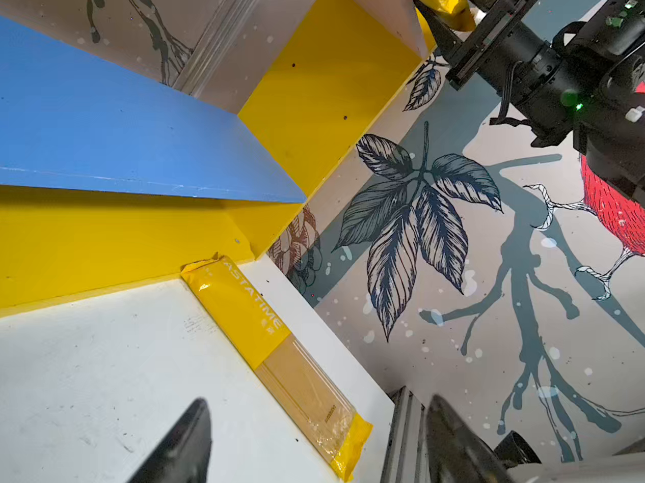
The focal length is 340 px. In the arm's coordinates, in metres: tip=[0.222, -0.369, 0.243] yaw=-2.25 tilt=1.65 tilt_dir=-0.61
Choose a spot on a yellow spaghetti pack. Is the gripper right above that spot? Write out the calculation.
Yellow spaghetti pack: at (283, 365)
Going straight down, the gripper lands: below the picture
Offset right in the picture: about 0.119 m
Offset up in the picture: about 0.271 m
Picture right, in the arm's axes = (cos(yaw), sin(yaw)) = (cos(-2.25), sin(-2.25)) = (-0.628, -0.778)
Picture up, in the arm's axes = (-sin(yaw), cos(yaw)) = (0.778, -0.628)
Move = offset right * picture right + offset up * picture up = 0.119 * (-0.628, -0.778) + 0.271 * (0.778, -0.628) = (0.136, -0.263) m
New position = tip + move = (0.222, -0.369) + (0.136, -0.263) = (0.358, -0.632) m
Length of the move = sqrt(0.136^2 + (-0.263)^2) = 0.296 m
Lined up (within 0.02 m)? 0.296 >= 0.02, so no
